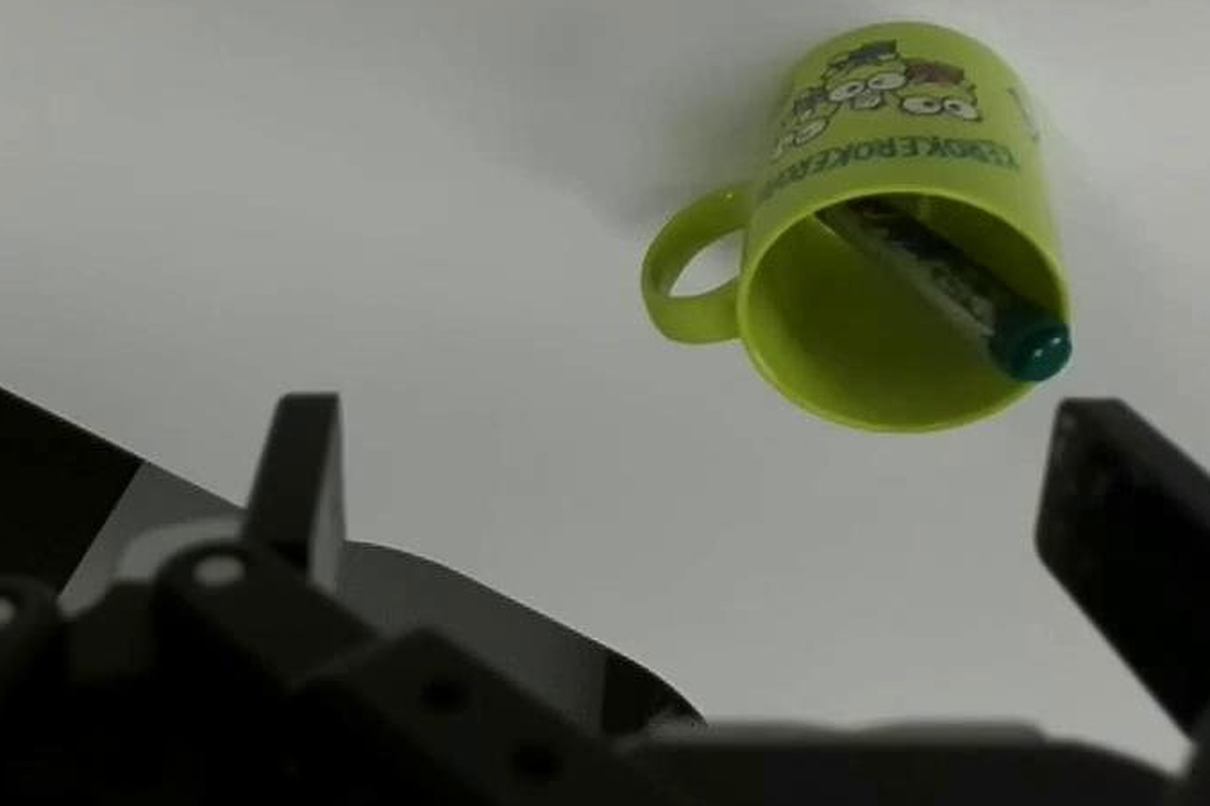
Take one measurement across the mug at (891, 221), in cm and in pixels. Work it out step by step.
Physical size ~ 12.0 cm
Edge pixels: (796, 403), (984, 46)
Apparent size = sqrt((984 - 796)**2 + (403 - 46)**2) = 403 px
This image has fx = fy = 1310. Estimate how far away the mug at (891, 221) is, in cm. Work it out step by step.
Distance = focal length * physical size / apparent size = 1310 * 12.0 / 403 = 39.0 cm
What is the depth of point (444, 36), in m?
0.44
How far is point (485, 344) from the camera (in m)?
0.52
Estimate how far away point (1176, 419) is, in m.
0.46
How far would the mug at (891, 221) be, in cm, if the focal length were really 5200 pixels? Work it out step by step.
Distance = focal length * physical size / apparent size = 5200 * 12.0 / 403 = 154.8 cm
